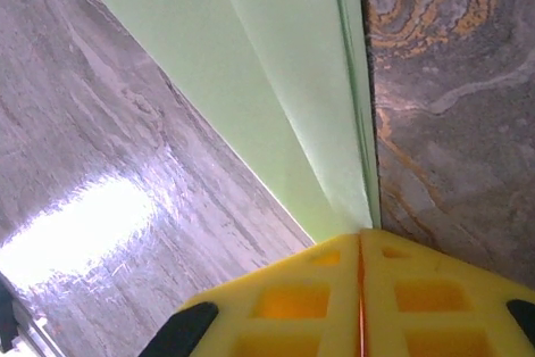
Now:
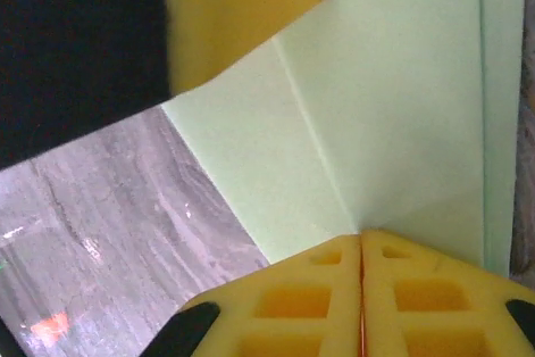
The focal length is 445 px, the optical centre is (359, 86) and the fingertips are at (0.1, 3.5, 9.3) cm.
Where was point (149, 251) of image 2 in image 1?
[72, 104]
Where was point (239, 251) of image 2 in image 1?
[142, 64]
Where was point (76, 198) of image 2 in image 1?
[7, 71]
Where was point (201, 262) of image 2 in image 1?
[115, 93]
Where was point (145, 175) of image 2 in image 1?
[56, 13]
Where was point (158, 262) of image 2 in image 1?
[82, 112]
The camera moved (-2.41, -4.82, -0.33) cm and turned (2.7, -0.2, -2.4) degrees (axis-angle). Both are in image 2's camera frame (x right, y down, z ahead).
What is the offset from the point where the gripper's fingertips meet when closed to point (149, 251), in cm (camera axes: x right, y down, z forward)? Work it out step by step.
Match in image 1: (72, 104)
Lens distortion: small
Corrected for the turn = (72, 104) rotated by (-2.7, 0.2, 2.4) degrees = (73, 113)
Shift in y = 113 - 251 = -138 px
Pixels from centre = 113 - 86 = 27 px
Depth = (focal length * move down - pixels from centre * move ahead) / shift = (445 * (-4.82) - 27 * (-0.33)) / (-138) = (-2144.9 - (-8.91)) / (-138) = -2135.99 / (-138) = 15.5 cm
Right of the camera = (x - centre x) * depth / focal length = (149 - 359) * 15.5 / 445 = -7.3 cm
Down from the camera = (y - centre y) * depth / focal length = (251 - 86) * 15.5 / 445 = 5.7 cm
From the fingertips = (right, down, depth) - fingertips = (-7.3, 5.7, 15.5) - (0.1, 3.5, 9.3) = (-7.4, 2.2, 6.2) cm
Between the fingers? no
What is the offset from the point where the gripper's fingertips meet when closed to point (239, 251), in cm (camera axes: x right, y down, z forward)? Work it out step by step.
Match in image 1: (142, 64)
Lens distortion: small
Corrected for the turn = (142, 64) rotated by (-2.7, 0.2, 2.4) degrees = (145, 76)
Shift in y = 76 - 251 = -175 px
Pixels from centre = 76 - 86 = -10 px
Depth = (focal length * move down - pixels from centre * move ahead) / shift = (445 * (-4.82) - (-10) * (-0.33)) / (-175) = (-2144.9 - 3.3) / (-175) = -2148.2 / (-175) = 12.3 cm
Right of the camera = (x - centre x) * depth / focal length = (239 - 359) * 12.3 / 445 = -3.3 cm
Down from the camera = (y - centre y) * depth / focal length = (251 - 86) * 12.3 / 445 = 4.6 cm
From the fingertips = (right, down, depth) - fingertips = (-3.3, 4.6, 12.3) - (0.1, 3.5, 9.3) = (-3.4, 1.1, 3.0) cm
Between the fingers? no
